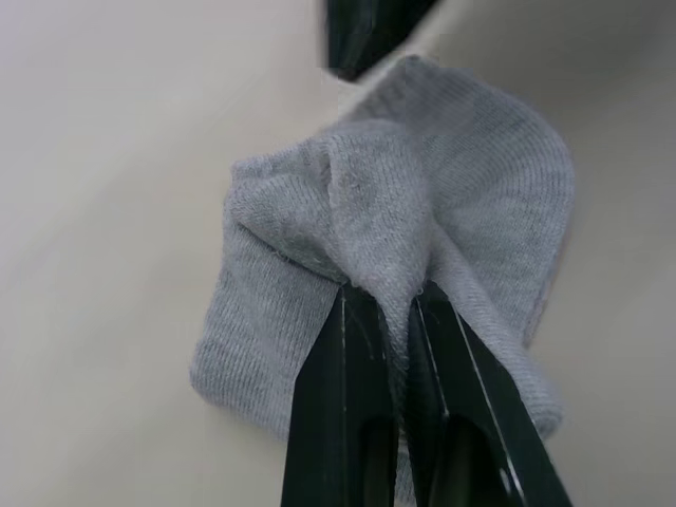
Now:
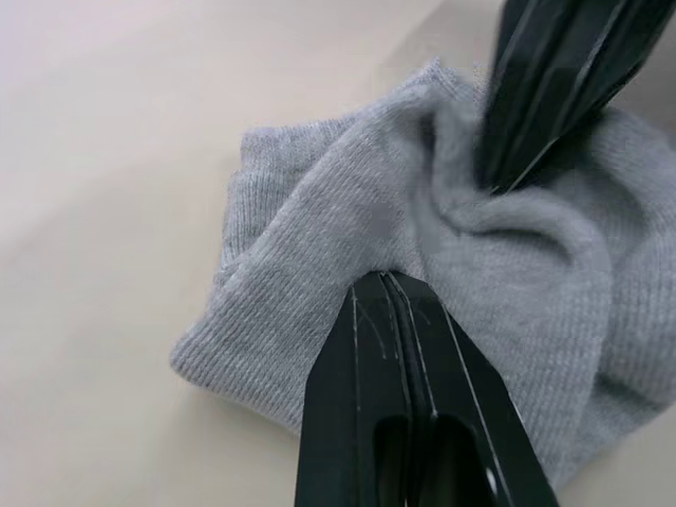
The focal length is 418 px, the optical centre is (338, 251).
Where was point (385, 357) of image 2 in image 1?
on the gripper
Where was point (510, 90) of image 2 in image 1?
moved
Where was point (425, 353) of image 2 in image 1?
on the gripper
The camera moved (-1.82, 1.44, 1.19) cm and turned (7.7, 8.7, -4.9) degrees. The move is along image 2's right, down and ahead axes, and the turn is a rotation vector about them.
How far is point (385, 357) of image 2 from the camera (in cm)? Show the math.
Match in image 1: it moves with the camera, so can't triangulate
Estimated depth ~ 6.4 cm
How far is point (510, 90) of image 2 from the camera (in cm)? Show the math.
Match in image 1: it moved, so can't triangulate
Estimated depth ~ 9.2 cm
